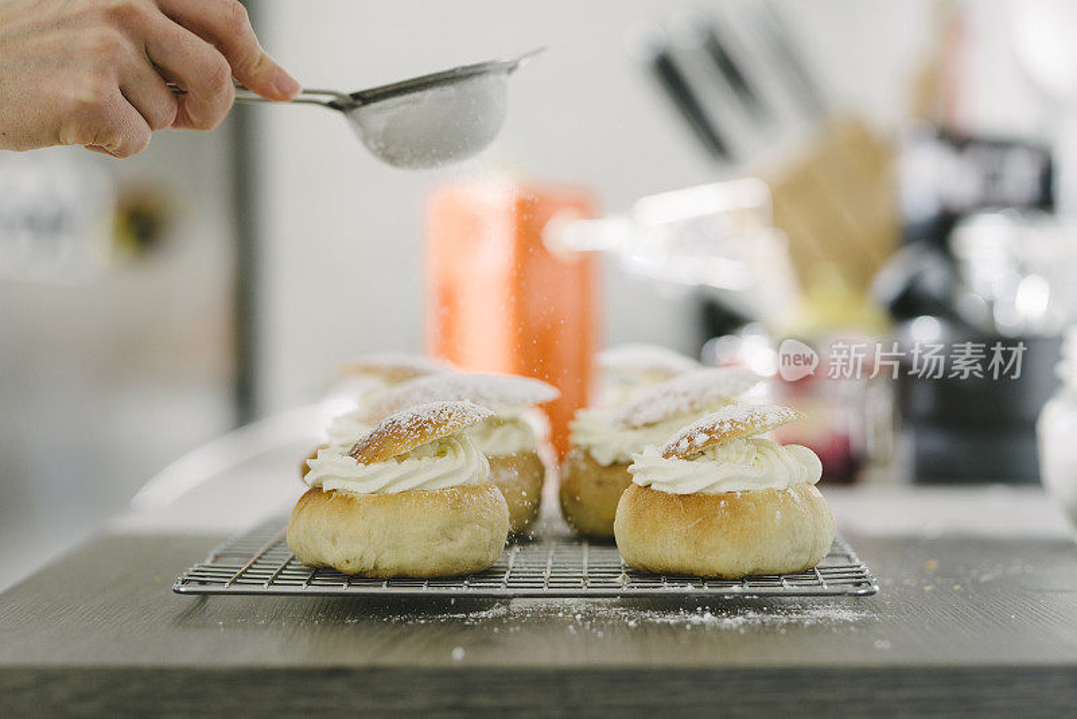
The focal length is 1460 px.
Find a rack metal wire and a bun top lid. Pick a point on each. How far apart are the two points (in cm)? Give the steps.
Rack metal wire: pixel (512, 574), depth ≈ 57.4 cm
Bun top lid: pixel (463, 392), depth ≈ 60.5 cm
Gap in the image plane ≈ 7.4 cm
Depth gap = 60.5 - 57.4 = 3.1 cm
Distance = √(gap in the image plane² + depth gap²) = √(7.4² + 3.1²) = 8.0 cm
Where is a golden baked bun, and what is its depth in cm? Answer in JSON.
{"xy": [401, 531], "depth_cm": 55.3}
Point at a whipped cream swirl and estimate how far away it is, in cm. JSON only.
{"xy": [728, 467], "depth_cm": 56.8}
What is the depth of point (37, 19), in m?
0.560
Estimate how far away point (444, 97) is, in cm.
61.0
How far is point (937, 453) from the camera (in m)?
0.922
